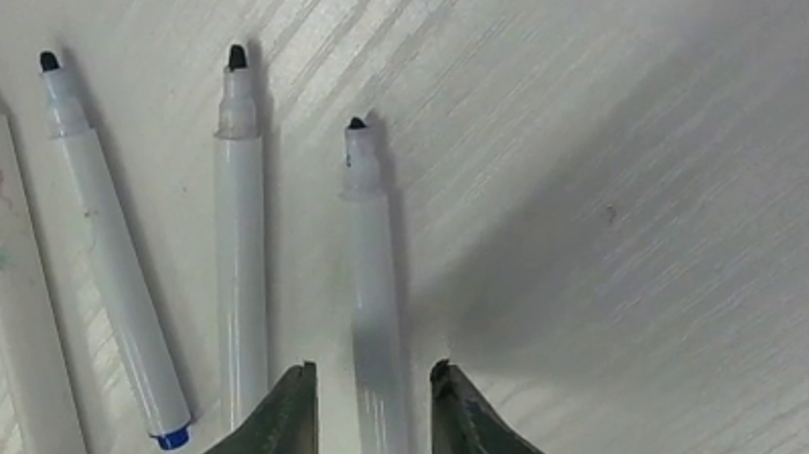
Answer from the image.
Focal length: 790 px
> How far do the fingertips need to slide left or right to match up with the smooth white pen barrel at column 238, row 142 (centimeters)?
Probably 2.5 cm left.
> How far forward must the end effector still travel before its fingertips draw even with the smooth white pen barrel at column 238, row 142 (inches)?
Looks like 1.2 in.
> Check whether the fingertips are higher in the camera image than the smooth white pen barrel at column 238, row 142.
No.
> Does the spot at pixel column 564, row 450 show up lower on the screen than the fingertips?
Yes.
